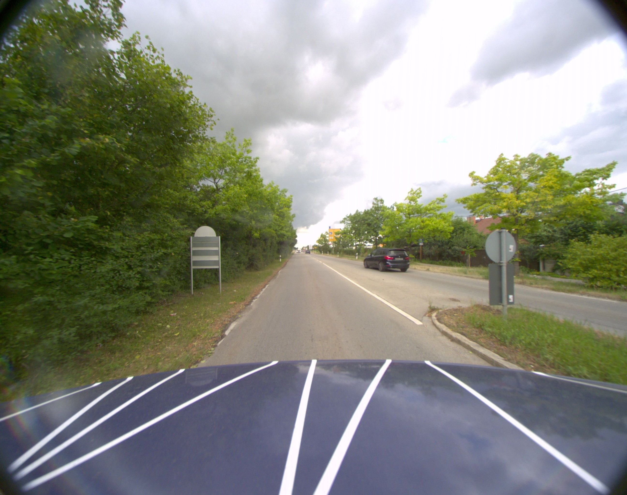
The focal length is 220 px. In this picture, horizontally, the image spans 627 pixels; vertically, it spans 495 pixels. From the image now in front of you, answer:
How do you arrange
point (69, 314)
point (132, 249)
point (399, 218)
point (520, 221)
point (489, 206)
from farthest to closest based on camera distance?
1. point (399, 218)
2. point (489, 206)
3. point (520, 221)
4. point (132, 249)
5. point (69, 314)

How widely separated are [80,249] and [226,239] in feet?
27.9

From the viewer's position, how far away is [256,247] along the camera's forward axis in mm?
20292

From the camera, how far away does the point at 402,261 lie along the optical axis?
1299cm

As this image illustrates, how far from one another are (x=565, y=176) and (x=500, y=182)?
2058mm

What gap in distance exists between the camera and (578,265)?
788cm

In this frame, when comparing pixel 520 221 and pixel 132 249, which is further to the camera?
pixel 520 221

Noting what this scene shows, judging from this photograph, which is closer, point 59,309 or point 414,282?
point 59,309

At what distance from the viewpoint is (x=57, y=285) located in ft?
8.60

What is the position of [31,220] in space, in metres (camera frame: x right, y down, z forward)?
(-4.10, -0.42, 3.18)

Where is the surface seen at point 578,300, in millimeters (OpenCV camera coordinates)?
(8314, 1599, 6931)

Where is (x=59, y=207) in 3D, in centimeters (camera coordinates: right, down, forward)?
(-465, -78, 401)

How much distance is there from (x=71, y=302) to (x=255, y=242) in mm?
17881

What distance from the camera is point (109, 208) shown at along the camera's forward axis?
434cm

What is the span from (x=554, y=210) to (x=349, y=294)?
9.04 meters

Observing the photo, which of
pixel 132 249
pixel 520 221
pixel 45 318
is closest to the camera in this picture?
pixel 45 318

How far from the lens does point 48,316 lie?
2.59 m

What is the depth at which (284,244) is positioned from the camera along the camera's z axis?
45.0 meters

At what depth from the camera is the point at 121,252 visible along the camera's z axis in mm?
4154

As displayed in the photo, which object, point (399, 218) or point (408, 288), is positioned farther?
point (399, 218)

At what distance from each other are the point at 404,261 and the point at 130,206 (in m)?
12.5

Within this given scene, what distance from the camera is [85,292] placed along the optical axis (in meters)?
3.03

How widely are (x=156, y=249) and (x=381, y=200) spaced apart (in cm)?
2679
